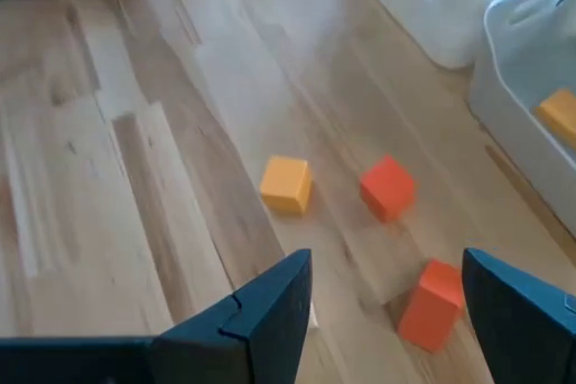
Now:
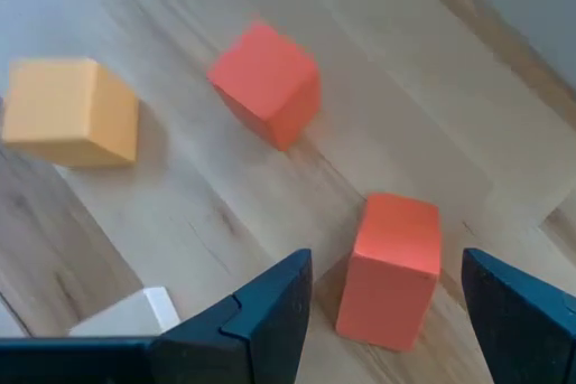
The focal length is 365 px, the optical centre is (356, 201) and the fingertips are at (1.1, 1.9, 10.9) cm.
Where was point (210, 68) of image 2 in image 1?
[360, 174]
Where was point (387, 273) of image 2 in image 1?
[434, 299]
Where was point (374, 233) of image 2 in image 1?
[431, 276]
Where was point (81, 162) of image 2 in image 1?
[280, 208]
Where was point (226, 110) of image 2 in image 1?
[358, 197]
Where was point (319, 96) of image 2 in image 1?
[413, 199]
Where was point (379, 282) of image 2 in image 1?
[429, 304]
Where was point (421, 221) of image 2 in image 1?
[457, 278]
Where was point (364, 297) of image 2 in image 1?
[419, 312]
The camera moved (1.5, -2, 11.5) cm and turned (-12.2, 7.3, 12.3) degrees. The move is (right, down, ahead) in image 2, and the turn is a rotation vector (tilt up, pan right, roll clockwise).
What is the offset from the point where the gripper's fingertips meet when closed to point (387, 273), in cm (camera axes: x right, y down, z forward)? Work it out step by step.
In image 1: (434, 299)
Lens distortion: small
With the camera's turn undone = (434, 299) rotated by (12.2, -7.3, -12.3) degrees = (395, 205)
Disparity in y = 205 - 273 = -68 px
Pixels from centre = 205 - 201 = 4 px
Depth = (focal length * move down - pixels from centre * move ahead) / disparity = (365 * (-2) - 4 * 11.5) / (-68) = (-730 - 46) / (-68) = -776 / (-68) = 11.4 cm
Right of the camera = (x - centre x) * depth / focal length = (387 - 356) * 11.4 / 365 = 1.0 cm
Down from the camera = (y - centre y) * depth / focal length = (273 - 201) * 11.4 / 365 = 2.2 cm
Offset = (right, down, depth) - fingertips = (1.0, 2.2, 11.4) - (1.1, 1.9, 10.9) = (-0.1, 0.3, 0.5) cm
Between the fingers? yes
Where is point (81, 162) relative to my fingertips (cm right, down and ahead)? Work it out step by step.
In image 1: (280, 208)
Lens distortion: small
With the camera's turn undone = (280, 208) rotated by (12.2, -7.3, -12.3) degrees = (223, 151)
Disparity in x = 223 - 81 = 142 px
Pixels from centre = 223 - 356 = -133 px
Depth = (focal length * move right - pixels from centre * move ahead) / disparity = (365 * 1.5 - (-133) * 11.5) / 142 = (547.5 - (-1529.5)) / 142 = 2077 / 142 = 14.6 cm
Right of the camera ~ -11.2 cm
Down from the camera ~ -1.6 cm
Offset = (right, down, depth) - fingertips = (-11.2, -1.6, 14.6) - (1.1, 1.9, 10.9) = (-12.3, -3.5, 3.7) cm
Between the fingers? no
